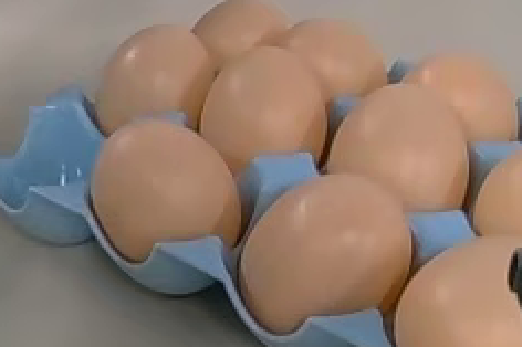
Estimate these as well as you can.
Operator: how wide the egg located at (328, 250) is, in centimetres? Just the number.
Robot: 4.3
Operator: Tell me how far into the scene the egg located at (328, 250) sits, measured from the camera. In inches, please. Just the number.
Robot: 8.4
